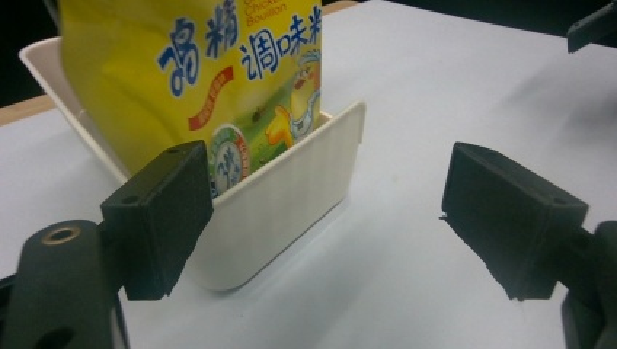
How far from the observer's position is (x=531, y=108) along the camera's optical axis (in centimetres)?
34.1

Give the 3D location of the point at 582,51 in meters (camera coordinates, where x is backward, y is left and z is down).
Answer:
(-0.453, -0.396, -0.178)

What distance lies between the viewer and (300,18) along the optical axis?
0.524 ft

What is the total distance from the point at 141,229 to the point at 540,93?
43.8 centimetres

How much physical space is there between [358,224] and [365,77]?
0.234 meters

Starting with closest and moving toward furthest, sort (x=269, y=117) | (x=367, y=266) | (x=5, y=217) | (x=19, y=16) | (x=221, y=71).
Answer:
(x=221, y=71), (x=269, y=117), (x=367, y=266), (x=5, y=217), (x=19, y=16)

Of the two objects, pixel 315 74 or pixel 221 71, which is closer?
pixel 221 71

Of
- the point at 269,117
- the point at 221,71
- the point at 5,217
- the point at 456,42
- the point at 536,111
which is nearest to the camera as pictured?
the point at 221,71

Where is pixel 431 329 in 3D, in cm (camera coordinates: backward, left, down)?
(-17.3, -6.8, 8.5)

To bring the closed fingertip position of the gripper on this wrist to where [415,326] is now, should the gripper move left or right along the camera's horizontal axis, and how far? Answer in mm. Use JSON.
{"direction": "right", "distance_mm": 54}

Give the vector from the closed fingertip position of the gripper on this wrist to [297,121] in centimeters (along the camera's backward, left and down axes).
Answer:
(-8.4, 1.1, -2.8)

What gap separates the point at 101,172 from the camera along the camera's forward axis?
0.892ft

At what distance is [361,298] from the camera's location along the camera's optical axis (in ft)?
0.609

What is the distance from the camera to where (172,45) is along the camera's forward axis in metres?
0.114

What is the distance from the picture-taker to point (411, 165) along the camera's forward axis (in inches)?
10.76

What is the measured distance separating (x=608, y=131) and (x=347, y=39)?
34.2 centimetres

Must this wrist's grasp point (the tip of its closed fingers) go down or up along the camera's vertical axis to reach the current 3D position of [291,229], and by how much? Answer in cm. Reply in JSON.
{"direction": "down", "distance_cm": 3.8}

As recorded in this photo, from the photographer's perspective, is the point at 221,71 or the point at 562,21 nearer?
the point at 221,71

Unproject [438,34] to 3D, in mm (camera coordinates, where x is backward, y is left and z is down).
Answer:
(-506, -210, -227)

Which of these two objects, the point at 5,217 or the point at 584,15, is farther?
the point at 584,15

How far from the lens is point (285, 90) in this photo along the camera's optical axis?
0.173m

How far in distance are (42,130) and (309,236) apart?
306 millimetres

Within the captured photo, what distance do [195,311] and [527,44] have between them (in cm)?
56.9

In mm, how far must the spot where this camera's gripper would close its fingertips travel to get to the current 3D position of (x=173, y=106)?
63

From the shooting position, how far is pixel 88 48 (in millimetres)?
109

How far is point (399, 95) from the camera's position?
1.194 feet

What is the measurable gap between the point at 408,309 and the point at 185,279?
13.5cm
